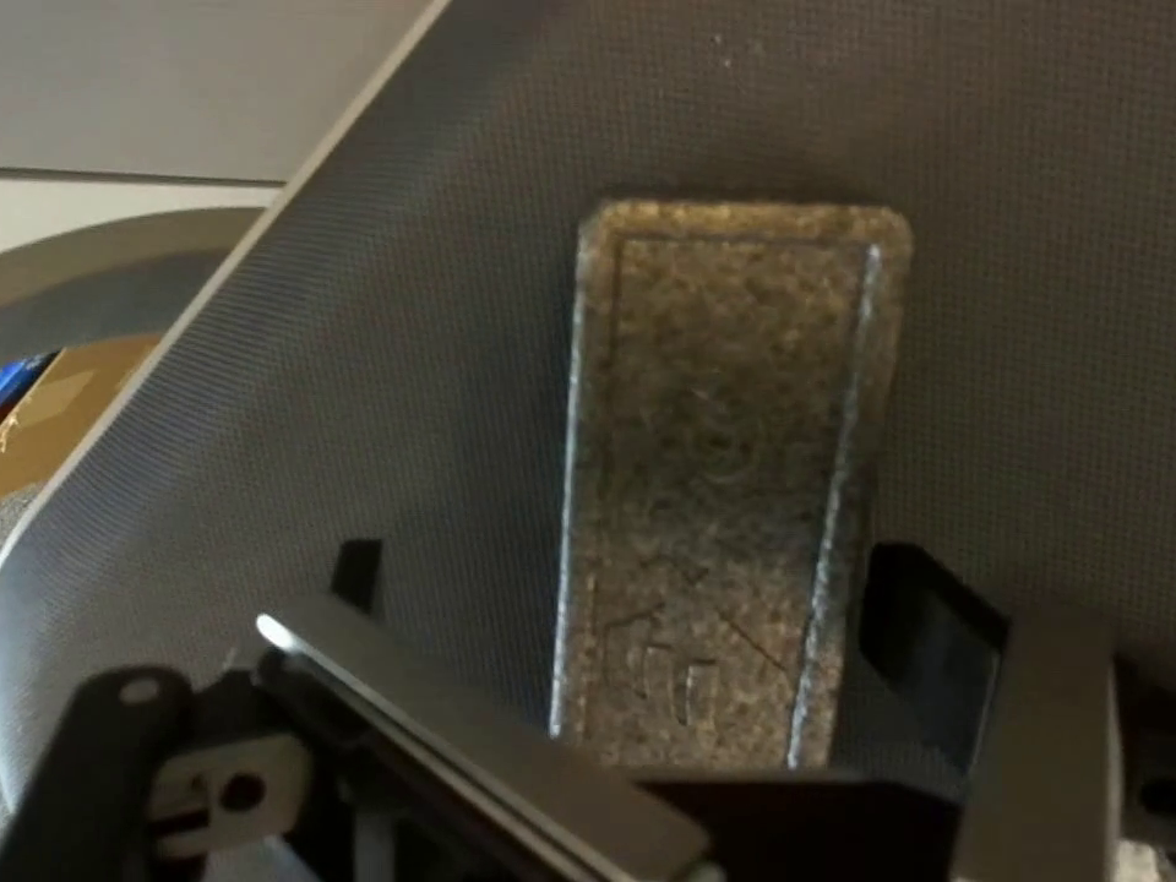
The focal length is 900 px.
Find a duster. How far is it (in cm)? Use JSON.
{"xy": [712, 466], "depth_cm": 15.6}
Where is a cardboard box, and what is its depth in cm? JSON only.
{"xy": [23, 446], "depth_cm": 85.1}
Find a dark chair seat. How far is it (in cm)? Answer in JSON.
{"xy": [357, 404], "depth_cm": 18.7}
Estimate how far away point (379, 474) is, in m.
0.190
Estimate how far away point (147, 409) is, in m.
0.200
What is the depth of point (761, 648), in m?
0.162
